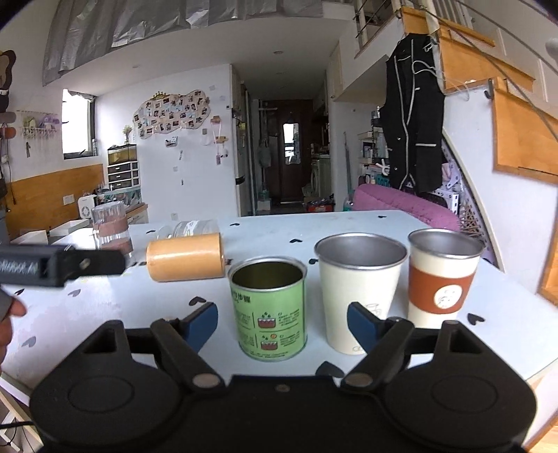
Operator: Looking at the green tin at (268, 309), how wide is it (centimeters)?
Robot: 6.4
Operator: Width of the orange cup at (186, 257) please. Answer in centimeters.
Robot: 6.8
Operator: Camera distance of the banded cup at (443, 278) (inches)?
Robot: 7.9
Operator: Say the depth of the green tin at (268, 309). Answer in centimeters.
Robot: 21.0
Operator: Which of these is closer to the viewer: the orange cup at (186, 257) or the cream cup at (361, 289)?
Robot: cream cup
